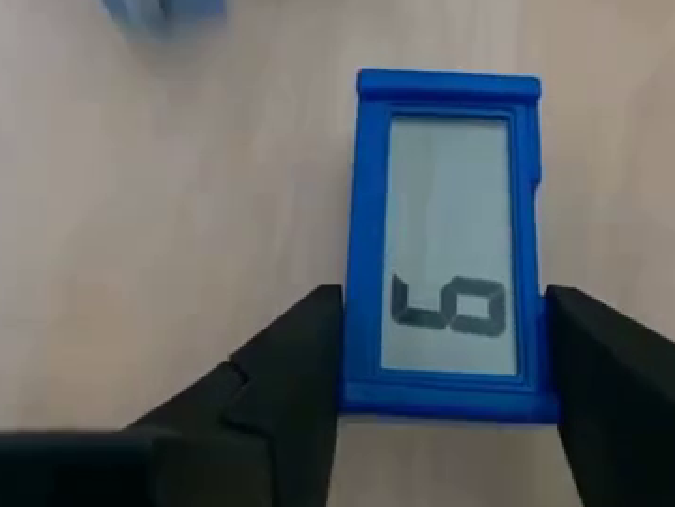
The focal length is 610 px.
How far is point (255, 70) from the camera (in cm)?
15.0
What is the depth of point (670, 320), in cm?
13.5
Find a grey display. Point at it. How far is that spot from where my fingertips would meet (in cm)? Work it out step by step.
Where the fingertips would meet: pixel (438, 307), depth ≈ 10.9 cm
Grey display: pixel (447, 241), depth ≈ 10.2 cm
Forward = object depth - fingertip depth = 10.2 - 10.9 = -0.7 cm
Right of the fingertips ≈ 0.1 cm
Down from the fingertips ≈ -1.2 cm
Total distance = sqrt(forward^2 + right^2 + down^2) = sqrt((-0.7)^2 + 0.1^2 + (-1.2)^2) = 1.4 cm
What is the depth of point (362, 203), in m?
0.10
